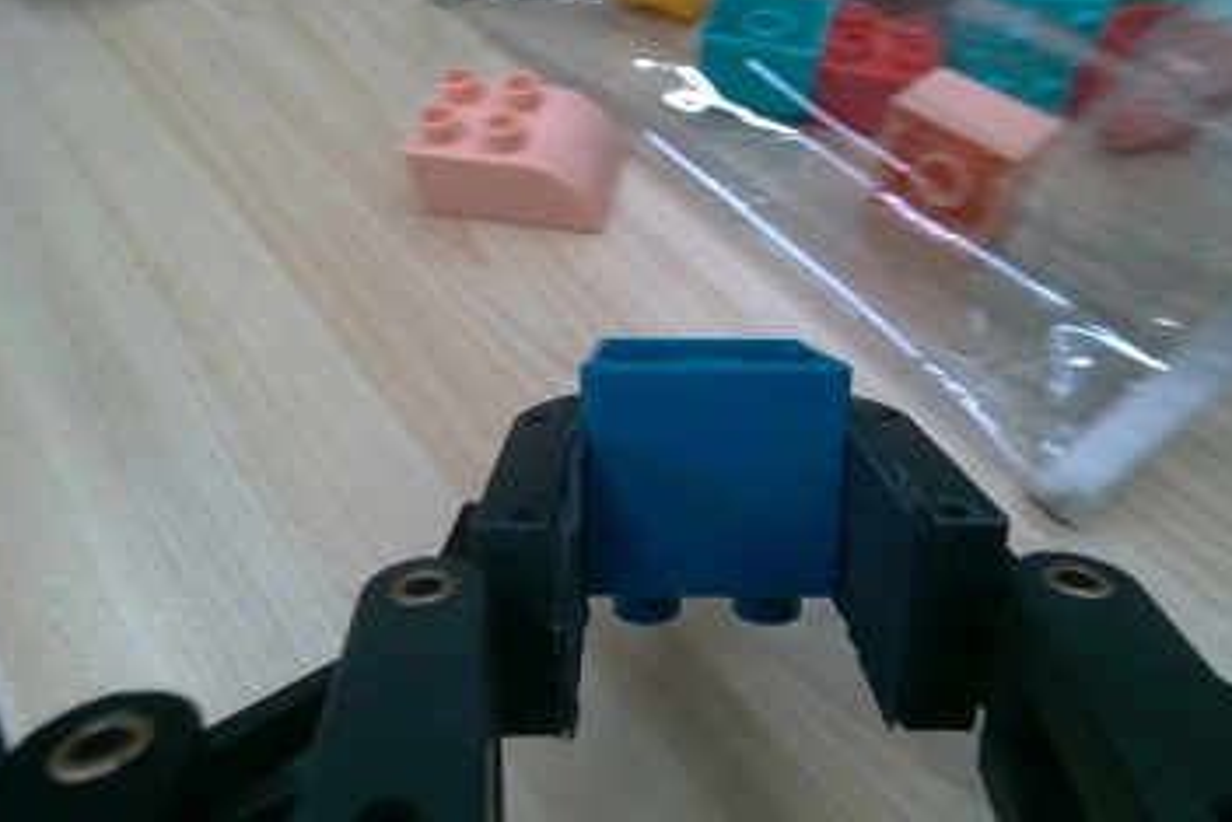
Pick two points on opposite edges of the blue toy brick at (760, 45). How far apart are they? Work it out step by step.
Real span ≈ 3.2 cm
Edge pixels: (703, 31), (815, 60)
Span in pixels = √((815 - 703)² + (60 - 31)²) = 116 px
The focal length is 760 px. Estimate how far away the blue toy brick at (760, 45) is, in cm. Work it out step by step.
Depth = focal length · real span / span in pixels = 760 · 3.2 / 116 = 21.0 cm
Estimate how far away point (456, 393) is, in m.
0.16
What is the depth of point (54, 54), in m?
0.24
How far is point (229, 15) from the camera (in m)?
0.25
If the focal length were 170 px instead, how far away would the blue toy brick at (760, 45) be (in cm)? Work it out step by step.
Depth = focal length · real span / span in pixels = 170 · 3.2 / 116 = 4.7 cm
